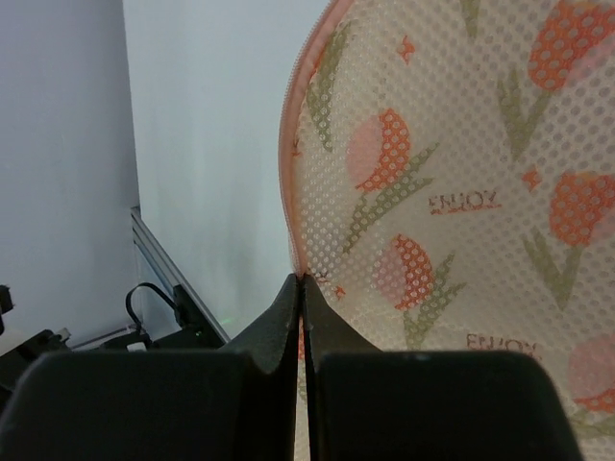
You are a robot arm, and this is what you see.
- If I'm looking through this camera, how far away is the surface at 492,295?
- The surface at 492,295 appears at a camera distance of 148mm.
- Of the surface at 329,155 and the surface at 508,134, which has the smaller depth?
- Comparing the surface at 329,155 with the surface at 508,134, the nearer to the camera is the surface at 508,134.
- distance camera the surface at 595,234
- The surface at 595,234 appears at a camera distance of 125mm.
- I want the one farther from the camera, the surface at 405,113 or the surface at 239,51.
- Between the surface at 405,113 and the surface at 239,51, the more distant from the lens is the surface at 239,51.
- What's the depth of the surface at 339,156 in this frame?
- The distance from the camera to the surface at 339,156 is 157mm.
- Checking: how far is the surface at 339,156 from the surface at 595,234?
- A string stretched from the surface at 339,156 to the surface at 595,234 would measure 95mm.
- Quick check: how far is the surface at 329,155 from the surface at 239,51?
- The actual distance between the surface at 329,155 and the surface at 239,51 is close to 197mm.
